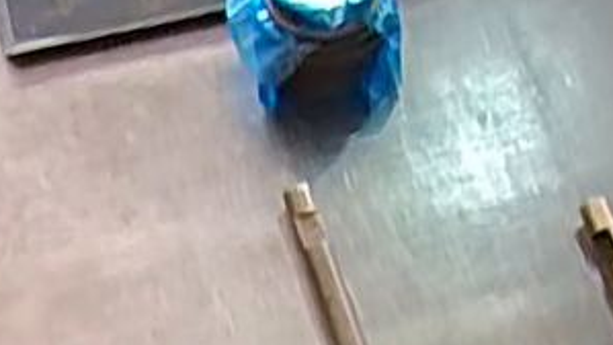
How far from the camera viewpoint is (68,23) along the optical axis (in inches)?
23.93

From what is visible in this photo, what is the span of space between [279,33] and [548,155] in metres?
0.131

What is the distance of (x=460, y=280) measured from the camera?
537 mm

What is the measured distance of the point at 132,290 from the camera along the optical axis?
0.530 meters

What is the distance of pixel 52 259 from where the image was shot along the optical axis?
21.24 inches

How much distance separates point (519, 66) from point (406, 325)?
0.145m

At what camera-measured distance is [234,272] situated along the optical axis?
1.746ft

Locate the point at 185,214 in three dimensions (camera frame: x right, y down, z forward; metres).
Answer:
(-0.051, 0.018, 0.547)

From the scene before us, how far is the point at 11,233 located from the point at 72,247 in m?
0.028

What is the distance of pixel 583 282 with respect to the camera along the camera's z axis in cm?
53.9

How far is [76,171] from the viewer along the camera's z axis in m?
0.571

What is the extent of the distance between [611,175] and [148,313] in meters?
0.212

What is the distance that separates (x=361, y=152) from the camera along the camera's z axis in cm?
57.3

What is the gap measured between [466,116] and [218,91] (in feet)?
0.369

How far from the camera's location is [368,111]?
0.581 metres

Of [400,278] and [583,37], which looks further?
[583,37]

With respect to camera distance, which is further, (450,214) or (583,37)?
(583,37)

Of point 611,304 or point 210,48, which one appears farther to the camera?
point 210,48

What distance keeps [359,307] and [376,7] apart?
0.440ft

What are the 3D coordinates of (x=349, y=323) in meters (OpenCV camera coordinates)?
(0.017, 0.061, 0.521)

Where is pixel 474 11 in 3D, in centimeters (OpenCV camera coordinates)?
(8.0, -7.6, 61.9)
